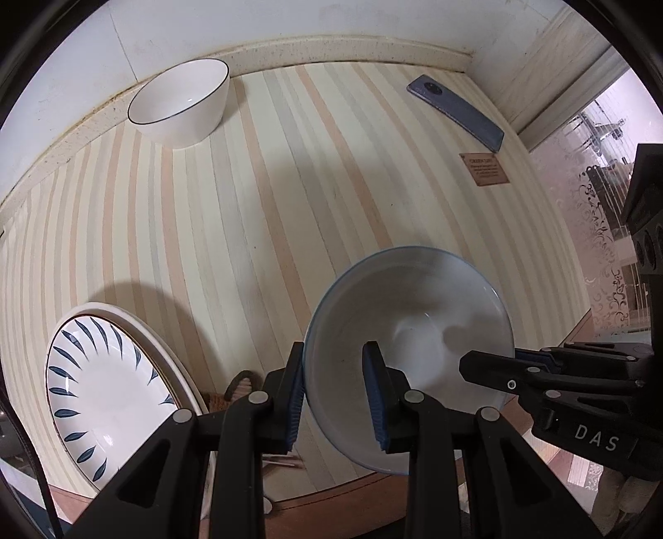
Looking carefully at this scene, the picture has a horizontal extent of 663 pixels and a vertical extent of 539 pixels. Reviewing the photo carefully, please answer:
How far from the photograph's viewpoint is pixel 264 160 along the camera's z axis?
0.209 m

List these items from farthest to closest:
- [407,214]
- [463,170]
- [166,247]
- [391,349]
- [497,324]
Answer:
[463,170] > [407,214] > [166,247] > [391,349] > [497,324]

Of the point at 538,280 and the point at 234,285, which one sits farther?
the point at 538,280

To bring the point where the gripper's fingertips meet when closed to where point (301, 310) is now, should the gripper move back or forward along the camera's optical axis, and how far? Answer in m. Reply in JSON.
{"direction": "forward", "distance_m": 0.059}

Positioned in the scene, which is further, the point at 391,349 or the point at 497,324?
the point at 391,349

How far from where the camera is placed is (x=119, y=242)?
0.571 feet

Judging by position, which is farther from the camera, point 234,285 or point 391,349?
point 234,285

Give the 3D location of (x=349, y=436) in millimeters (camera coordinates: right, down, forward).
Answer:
(8, 73, 104)

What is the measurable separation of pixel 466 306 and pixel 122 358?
0.243 metres

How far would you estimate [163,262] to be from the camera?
0.588ft

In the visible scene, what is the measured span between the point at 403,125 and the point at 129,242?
0.311m

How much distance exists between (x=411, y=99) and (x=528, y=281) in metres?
0.269

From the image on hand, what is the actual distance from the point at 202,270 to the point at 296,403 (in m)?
0.147

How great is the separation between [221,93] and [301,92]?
0.335 ft

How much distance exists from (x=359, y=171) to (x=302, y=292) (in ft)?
0.407

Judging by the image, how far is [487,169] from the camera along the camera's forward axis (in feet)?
0.826

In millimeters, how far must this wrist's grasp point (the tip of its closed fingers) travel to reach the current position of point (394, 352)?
50

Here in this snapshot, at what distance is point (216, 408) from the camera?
162mm

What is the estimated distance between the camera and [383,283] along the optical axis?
0.439 ft

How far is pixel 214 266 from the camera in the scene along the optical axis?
186 millimetres

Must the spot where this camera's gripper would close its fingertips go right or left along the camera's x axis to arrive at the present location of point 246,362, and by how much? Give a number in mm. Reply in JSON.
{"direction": "left", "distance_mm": 65}

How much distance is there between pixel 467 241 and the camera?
0.225m

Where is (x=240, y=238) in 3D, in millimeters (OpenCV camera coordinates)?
(-76, -35, 193)

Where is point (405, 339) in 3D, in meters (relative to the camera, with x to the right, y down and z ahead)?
(0.047, 0.038, 0.159)

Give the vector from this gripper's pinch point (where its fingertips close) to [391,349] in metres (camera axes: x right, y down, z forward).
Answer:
(0.038, 0.009, 0.028)

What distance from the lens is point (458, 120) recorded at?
25.8 centimetres

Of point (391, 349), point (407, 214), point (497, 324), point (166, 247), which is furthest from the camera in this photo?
point (407, 214)
